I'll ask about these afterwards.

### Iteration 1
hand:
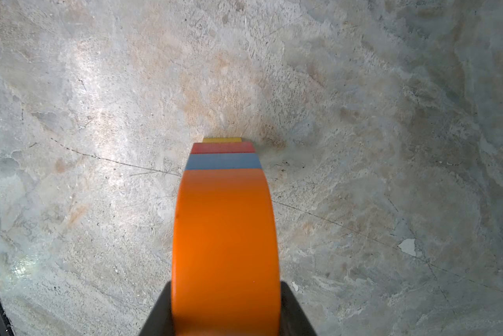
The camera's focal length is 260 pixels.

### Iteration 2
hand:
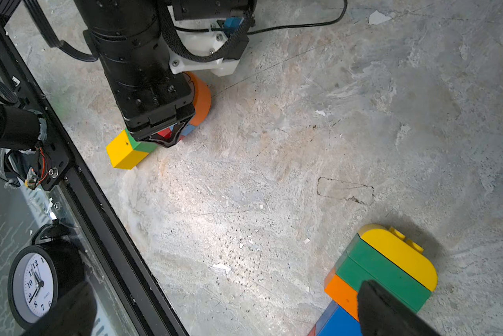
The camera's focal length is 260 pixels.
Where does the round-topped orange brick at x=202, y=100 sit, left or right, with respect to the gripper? left
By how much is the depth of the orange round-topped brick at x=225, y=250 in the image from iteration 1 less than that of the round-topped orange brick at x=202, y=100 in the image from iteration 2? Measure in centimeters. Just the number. 24.2
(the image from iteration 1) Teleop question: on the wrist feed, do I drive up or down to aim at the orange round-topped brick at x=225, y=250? up
